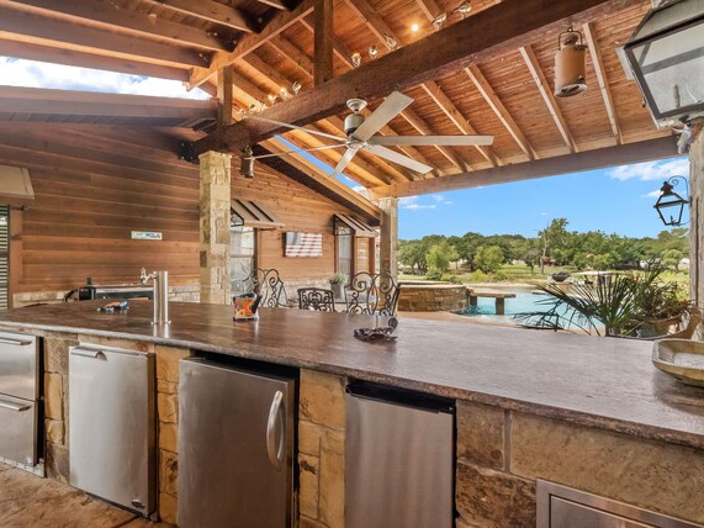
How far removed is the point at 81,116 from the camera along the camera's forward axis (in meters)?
4.20

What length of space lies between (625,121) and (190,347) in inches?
250

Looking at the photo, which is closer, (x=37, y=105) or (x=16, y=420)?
(x=16, y=420)

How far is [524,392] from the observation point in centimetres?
110

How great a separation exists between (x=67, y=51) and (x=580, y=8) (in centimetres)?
521

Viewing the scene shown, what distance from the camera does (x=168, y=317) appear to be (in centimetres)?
247

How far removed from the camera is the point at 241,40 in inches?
191

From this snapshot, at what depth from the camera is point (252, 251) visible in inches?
299

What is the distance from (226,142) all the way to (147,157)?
1.63m

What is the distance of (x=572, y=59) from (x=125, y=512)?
418cm

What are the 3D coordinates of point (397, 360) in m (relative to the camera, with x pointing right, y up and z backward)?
(0.17, -0.37, -1.45)

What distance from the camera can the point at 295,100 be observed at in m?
4.30

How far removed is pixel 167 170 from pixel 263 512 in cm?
590

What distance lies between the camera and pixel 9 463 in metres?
2.45

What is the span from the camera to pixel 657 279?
10.1 feet

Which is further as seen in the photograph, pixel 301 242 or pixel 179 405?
pixel 301 242

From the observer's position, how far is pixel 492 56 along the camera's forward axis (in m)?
3.14

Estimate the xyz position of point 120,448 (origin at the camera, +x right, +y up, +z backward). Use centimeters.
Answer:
(-123, -97, -197)

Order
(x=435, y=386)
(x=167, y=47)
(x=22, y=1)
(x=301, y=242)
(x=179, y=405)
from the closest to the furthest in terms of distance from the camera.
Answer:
(x=435, y=386) < (x=179, y=405) < (x=22, y=1) < (x=167, y=47) < (x=301, y=242)

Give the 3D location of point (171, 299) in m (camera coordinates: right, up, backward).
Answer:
(-2.92, -0.57, -6.07)

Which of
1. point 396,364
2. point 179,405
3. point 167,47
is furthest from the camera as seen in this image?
point 167,47

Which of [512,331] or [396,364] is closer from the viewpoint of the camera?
[396,364]

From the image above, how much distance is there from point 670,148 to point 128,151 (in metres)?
7.78
